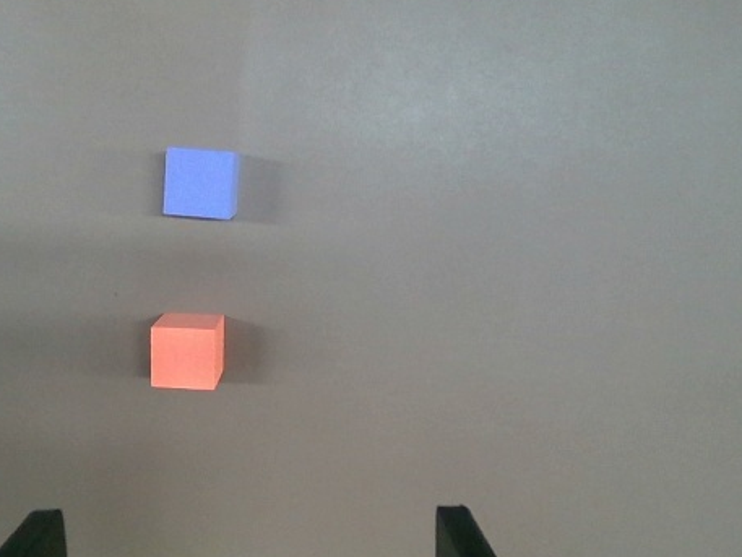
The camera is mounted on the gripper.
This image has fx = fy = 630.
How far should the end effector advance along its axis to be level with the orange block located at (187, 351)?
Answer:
43.1 centimetres.
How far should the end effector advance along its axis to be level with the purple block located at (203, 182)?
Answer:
41.8 centimetres.
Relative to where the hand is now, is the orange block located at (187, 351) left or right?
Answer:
I'd say left.
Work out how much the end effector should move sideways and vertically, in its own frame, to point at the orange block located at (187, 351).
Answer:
The gripper should go 8.5 centimetres to the left and 4.9 centimetres down.
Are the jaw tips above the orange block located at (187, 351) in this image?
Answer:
No.
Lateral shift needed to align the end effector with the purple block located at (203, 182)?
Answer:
That's 6.6 centimetres to the left.
